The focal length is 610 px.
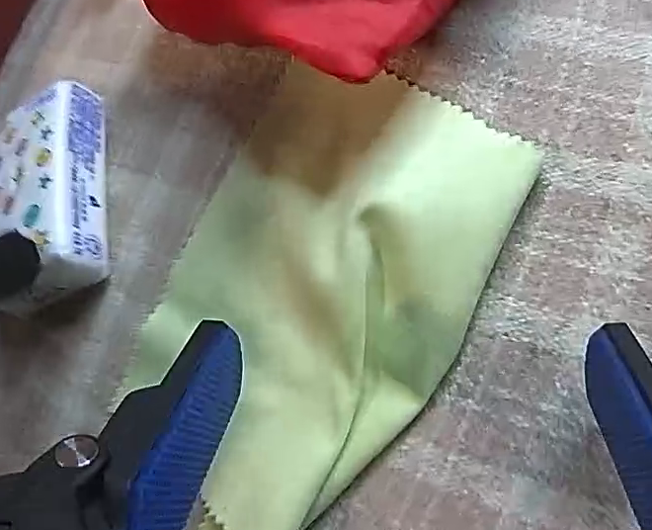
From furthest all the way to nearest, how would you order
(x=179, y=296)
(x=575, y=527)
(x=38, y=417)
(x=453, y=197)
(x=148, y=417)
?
(x=38, y=417) > (x=179, y=296) > (x=453, y=197) > (x=575, y=527) > (x=148, y=417)

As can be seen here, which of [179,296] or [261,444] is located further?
[179,296]

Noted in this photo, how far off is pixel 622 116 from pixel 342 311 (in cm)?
9.4

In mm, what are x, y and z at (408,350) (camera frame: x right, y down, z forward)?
(21, 22, 156)

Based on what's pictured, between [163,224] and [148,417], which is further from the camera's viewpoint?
[163,224]

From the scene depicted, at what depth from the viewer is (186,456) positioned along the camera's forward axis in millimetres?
97

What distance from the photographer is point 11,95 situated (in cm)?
28.4

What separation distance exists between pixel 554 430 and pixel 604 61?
10.4cm

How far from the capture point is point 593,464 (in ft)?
0.445

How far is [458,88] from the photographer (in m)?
0.173

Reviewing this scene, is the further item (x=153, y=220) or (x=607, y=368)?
(x=153, y=220)

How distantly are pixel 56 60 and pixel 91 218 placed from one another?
0.364 ft

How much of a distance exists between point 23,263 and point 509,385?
0.151m

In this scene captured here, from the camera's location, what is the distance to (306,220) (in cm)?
17.4

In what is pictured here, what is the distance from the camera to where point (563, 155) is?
0.155 metres

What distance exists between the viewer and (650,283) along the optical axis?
0.138 m

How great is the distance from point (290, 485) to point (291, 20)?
12.6 cm

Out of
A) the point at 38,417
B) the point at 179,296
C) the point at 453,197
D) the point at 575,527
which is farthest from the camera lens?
the point at 38,417

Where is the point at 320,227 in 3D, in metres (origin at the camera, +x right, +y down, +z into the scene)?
(-0.002, -0.010, 0.170)

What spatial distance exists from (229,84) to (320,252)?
82 mm

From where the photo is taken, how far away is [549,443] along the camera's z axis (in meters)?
0.141

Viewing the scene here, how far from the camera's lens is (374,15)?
15.8 cm

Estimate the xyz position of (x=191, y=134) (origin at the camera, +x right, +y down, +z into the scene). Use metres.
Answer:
(-0.050, -0.046, 0.216)
